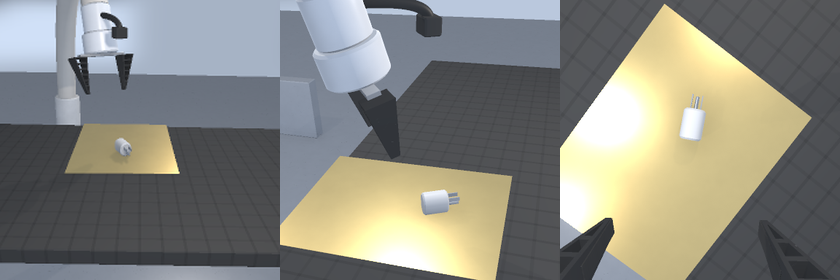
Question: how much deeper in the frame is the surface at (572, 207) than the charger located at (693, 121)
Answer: 3.6 cm more distance.

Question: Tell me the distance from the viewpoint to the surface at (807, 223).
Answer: Depth: 28.5 cm.

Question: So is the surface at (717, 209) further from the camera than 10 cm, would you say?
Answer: yes

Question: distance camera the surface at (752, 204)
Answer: Roughly 28.2 cm.

